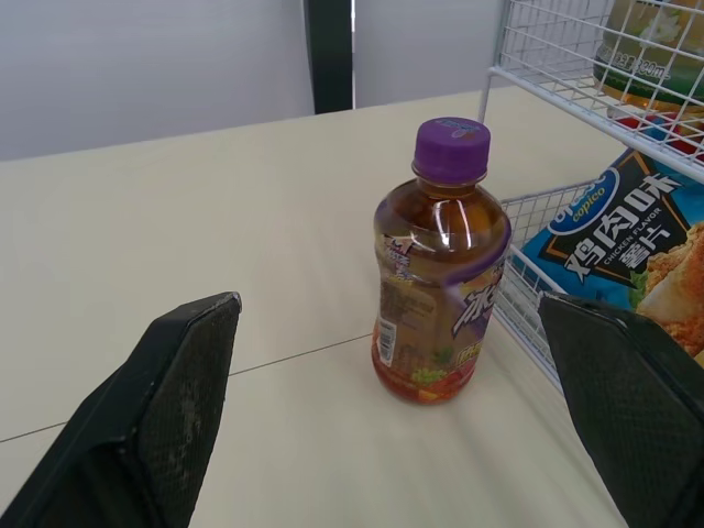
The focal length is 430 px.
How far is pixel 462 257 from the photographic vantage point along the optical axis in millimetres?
180

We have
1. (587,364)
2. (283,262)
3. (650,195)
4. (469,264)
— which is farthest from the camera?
(283,262)

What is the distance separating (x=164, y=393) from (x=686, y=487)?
0.075 metres

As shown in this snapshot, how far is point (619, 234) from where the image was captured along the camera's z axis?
0.243 metres

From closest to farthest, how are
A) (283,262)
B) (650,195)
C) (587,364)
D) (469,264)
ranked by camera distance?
(587,364), (469,264), (650,195), (283,262)

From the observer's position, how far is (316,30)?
649mm

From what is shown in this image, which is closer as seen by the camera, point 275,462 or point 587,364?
point 587,364

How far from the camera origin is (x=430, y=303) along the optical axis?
0.645 feet

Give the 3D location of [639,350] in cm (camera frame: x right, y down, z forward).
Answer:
(4.6, 1.4, 6.8)

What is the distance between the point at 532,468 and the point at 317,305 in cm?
17.1

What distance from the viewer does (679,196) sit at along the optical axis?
0.725ft

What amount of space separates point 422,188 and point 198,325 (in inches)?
5.10

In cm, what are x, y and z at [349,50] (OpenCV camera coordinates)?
(-0.8, -34.3, 68.4)

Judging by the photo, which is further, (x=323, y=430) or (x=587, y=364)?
(x=323, y=430)

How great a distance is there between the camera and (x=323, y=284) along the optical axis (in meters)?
0.335

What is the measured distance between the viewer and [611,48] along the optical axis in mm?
187

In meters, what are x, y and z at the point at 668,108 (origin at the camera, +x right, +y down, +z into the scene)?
(0.136, -0.068, 0.185)

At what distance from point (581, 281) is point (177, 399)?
25.6 cm

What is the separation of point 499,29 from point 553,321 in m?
0.183

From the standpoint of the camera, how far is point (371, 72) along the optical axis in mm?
741

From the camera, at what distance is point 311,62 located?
68.0 centimetres

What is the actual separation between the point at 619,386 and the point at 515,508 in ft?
0.548
